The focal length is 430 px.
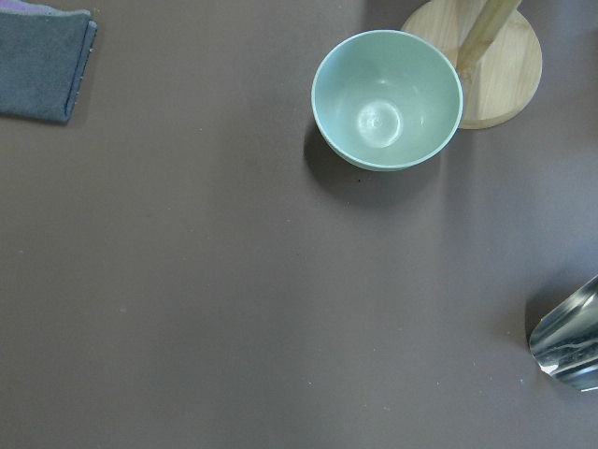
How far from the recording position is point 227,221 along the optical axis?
0.42m

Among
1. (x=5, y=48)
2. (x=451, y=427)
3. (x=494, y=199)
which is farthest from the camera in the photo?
(x=5, y=48)

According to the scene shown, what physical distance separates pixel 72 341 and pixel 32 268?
0.08 m

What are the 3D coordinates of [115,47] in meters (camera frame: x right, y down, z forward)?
(-0.199, -0.189, 0.464)

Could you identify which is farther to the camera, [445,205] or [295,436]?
[445,205]

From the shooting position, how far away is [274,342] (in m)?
0.40

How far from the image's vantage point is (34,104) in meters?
0.44

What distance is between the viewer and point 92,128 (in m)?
0.45

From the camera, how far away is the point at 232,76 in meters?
0.46

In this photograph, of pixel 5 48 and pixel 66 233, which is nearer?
pixel 66 233

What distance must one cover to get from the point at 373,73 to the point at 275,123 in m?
0.11

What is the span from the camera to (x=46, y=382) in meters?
0.40

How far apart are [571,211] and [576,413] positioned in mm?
185

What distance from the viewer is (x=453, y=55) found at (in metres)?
0.44

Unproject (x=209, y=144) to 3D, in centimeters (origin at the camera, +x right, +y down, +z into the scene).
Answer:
(-9.2, -8.0, 44.0)

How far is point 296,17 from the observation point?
467 millimetres

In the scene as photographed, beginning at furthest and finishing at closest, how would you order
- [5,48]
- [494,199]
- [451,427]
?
1. [5,48]
2. [494,199]
3. [451,427]

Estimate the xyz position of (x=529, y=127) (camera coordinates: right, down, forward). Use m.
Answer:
(0.232, -0.096, 0.437)

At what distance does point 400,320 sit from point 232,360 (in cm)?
16.0

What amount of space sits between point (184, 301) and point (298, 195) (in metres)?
0.15

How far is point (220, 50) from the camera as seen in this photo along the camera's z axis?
1.513 feet

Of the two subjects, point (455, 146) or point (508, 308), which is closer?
point (508, 308)

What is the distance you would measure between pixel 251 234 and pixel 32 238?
8.51 inches
